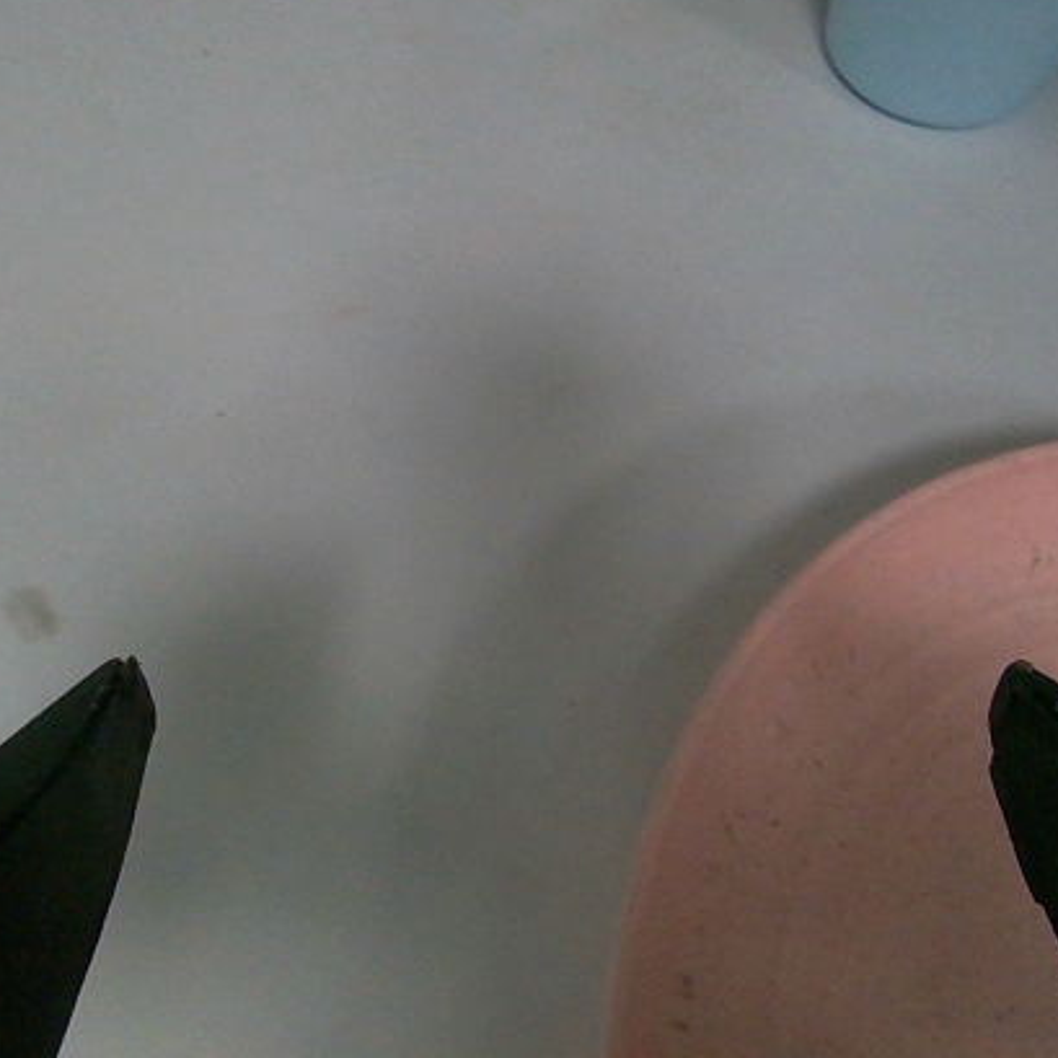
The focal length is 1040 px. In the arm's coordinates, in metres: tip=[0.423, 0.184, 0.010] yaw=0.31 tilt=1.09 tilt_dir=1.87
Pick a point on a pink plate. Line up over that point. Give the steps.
Pink plate: at (831, 904)
Going straight down, the gripper lands at: (481, 862)
Offset right in the image ≈ 0.059 m
Offset up in the image ≈ -0.007 m
Image right, in the arm's axes = (cos(yaw), sin(yaw)) = (cos(0.31), sin(0.31)) = (0.952, 0.305)
Image up, in the arm's axes = (-sin(yaw), cos(yaw)) = (-0.305, 0.952)
Move = offset right × image right + offset up × image up = 0.059 × (0.952, 0.305) + (-0.007) × (-0.305, 0.952) = (0.058, 0.011) m
Target = tip + move = (0.423, 0.184) + (0.058, 0.011) = (0.481, 0.195) m
Length of the move = √(0.058² + 0.011²) = 0.059 m
Already lined up (within 0.02 m)? 0.059 ≥ 0.02, so no
